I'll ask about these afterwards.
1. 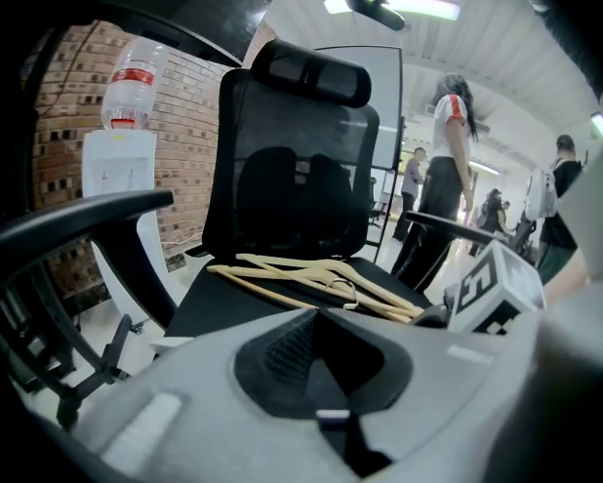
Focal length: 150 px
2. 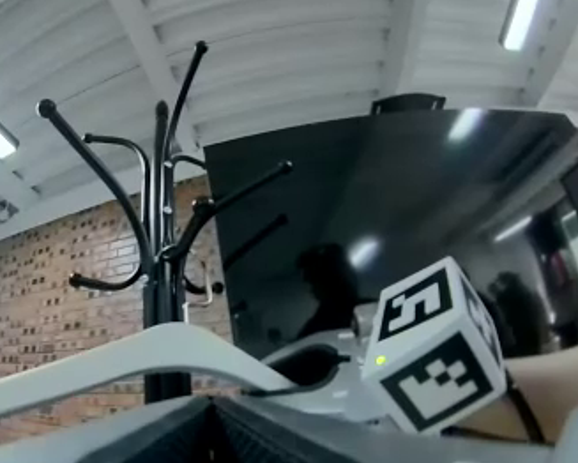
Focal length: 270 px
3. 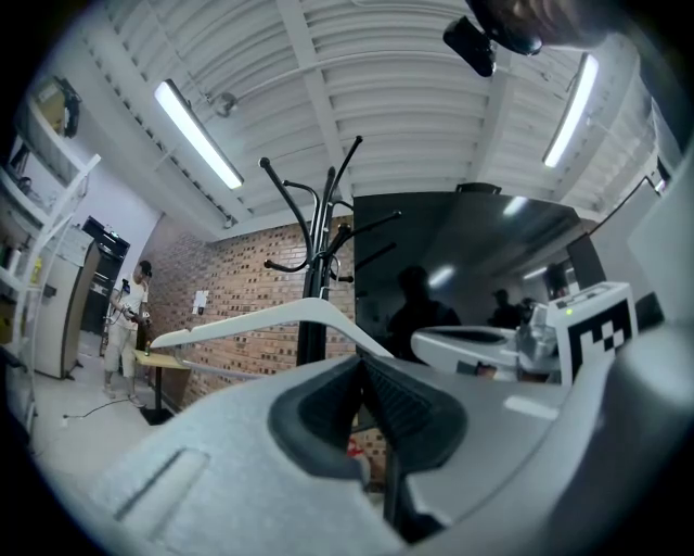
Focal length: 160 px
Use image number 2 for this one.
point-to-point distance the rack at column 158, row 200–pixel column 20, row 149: 192 centimetres
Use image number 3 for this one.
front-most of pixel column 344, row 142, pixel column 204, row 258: pixel column 344, row 142
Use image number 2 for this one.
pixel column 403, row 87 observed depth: 168 centimetres
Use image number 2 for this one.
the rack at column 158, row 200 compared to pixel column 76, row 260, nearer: the rack at column 158, row 200
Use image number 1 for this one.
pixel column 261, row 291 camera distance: 24 centimetres
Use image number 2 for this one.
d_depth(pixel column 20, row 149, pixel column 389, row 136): 64 centimetres
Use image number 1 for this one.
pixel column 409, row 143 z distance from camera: 333 centimetres
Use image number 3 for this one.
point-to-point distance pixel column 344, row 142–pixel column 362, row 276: 146 centimetres
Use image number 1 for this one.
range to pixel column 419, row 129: 234 centimetres
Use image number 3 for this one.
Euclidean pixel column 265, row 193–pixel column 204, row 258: 118 centimetres
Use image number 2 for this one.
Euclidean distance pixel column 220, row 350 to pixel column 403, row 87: 198 centimetres
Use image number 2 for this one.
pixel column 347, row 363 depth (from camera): 19 centimetres
